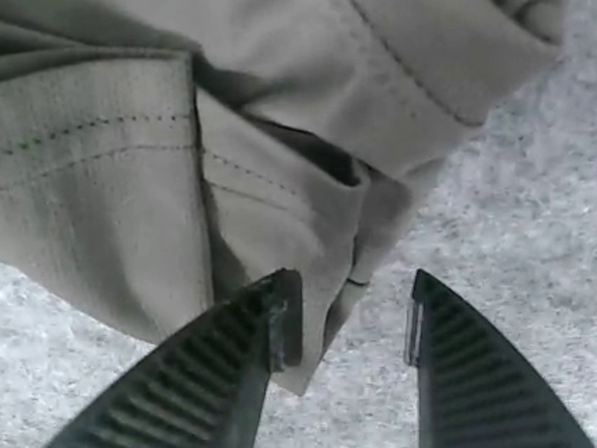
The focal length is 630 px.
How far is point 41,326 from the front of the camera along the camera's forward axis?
19.1 centimetres

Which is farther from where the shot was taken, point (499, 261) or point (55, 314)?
point (55, 314)

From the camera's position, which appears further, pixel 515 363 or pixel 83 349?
pixel 83 349

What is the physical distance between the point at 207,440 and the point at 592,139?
0.319ft

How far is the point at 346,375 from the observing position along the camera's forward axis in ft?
0.605

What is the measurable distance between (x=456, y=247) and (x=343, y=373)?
0.055 metres

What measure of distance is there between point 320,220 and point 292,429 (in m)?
0.094

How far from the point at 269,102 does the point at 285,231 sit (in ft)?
0.097

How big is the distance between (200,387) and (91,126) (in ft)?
0.202

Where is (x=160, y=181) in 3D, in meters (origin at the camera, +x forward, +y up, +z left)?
(0.136, 0.009, 0.029)

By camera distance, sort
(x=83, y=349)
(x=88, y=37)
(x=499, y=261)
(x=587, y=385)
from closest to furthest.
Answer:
(x=88, y=37), (x=499, y=261), (x=587, y=385), (x=83, y=349)

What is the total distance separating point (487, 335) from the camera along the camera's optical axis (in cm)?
11.0

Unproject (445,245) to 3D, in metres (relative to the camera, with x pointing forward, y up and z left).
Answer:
(0.151, -0.005, -0.036)

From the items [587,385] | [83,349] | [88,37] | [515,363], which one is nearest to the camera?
[515,363]

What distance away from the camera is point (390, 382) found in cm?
18.3

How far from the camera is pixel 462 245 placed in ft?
0.494

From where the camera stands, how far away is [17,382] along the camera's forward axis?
0.683 feet

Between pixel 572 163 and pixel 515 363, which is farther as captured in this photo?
pixel 572 163

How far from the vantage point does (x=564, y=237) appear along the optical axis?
0.475 ft

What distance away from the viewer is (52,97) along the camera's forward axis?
0.420ft

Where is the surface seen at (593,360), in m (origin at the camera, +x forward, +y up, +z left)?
(0.166, -0.037, -0.079)

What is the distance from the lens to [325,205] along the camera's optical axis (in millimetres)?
133

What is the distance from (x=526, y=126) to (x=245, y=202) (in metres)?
0.063
